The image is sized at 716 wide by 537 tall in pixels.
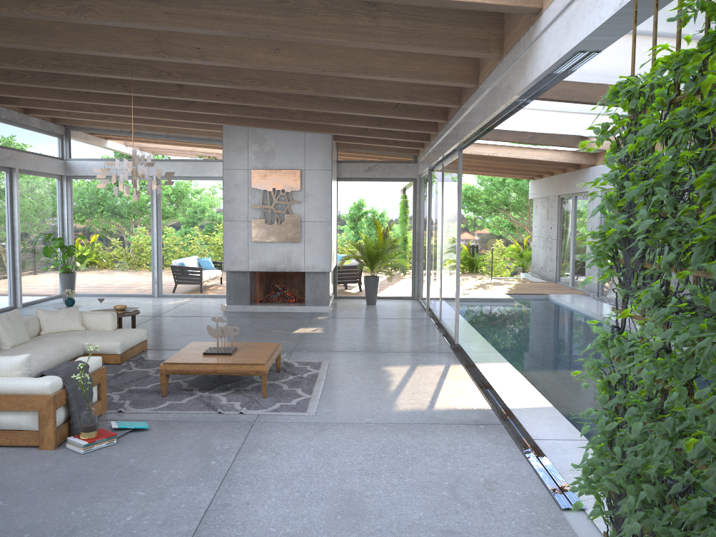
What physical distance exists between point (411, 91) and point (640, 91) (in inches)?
205

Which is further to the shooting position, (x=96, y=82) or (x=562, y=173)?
(x=562, y=173)

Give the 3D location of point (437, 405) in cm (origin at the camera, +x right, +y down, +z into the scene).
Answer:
(76, 130, 601)

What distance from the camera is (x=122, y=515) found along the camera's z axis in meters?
3.74

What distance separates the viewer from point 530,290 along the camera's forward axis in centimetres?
1594

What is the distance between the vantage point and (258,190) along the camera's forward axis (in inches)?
467

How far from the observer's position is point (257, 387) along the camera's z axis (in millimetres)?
6585

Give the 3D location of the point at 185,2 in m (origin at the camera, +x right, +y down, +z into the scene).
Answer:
(-1.44, -2.22, 5.28)

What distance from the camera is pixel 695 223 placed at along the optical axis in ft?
6.99

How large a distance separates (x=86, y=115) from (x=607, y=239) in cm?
1169

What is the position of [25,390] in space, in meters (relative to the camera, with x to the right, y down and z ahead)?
(-2.51, 0.92, 4.77)

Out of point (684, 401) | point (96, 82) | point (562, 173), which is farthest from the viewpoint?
point (562, 173)

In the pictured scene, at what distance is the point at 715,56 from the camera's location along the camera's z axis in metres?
1.80

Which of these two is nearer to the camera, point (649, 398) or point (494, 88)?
point (649, 398)

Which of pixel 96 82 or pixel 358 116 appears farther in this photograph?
pixel 358 116

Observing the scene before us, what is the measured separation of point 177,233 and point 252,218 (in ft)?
9.80

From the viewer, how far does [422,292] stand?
13.2 m

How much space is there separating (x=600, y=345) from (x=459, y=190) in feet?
20.1

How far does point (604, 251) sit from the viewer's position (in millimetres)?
2857

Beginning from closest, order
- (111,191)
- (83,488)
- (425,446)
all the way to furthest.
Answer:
1. (83,488)
2. (425,446)
3. (111,191)

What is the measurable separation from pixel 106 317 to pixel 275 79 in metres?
3.75

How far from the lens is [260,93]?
8.81 metres

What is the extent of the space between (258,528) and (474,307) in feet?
33.5
